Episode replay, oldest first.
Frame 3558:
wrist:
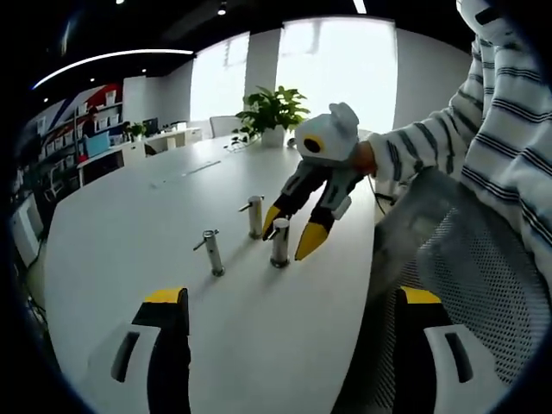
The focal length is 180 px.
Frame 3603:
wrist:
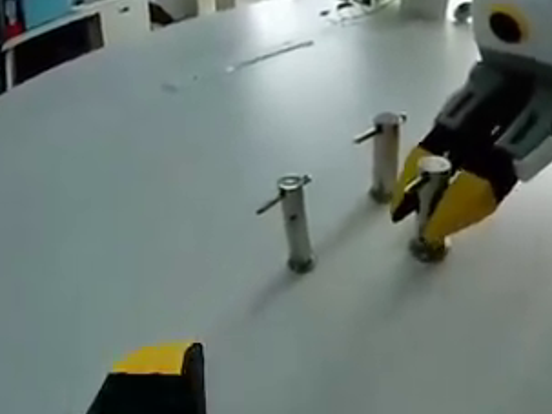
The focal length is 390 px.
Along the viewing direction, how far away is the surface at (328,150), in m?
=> 0.356
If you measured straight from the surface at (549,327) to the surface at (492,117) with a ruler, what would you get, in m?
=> 0.140
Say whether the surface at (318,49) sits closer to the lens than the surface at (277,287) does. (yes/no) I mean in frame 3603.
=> no
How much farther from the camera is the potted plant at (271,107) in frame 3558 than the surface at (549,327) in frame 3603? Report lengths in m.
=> 0.705
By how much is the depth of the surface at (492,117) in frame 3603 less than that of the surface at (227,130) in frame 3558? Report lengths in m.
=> 1.480
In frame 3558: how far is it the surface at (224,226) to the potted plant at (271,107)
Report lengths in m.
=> 0.815
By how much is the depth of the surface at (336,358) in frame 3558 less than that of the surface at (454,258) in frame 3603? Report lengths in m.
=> 0.101
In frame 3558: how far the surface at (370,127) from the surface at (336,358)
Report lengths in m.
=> 2.546
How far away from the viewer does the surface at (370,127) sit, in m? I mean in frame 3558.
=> 2.093
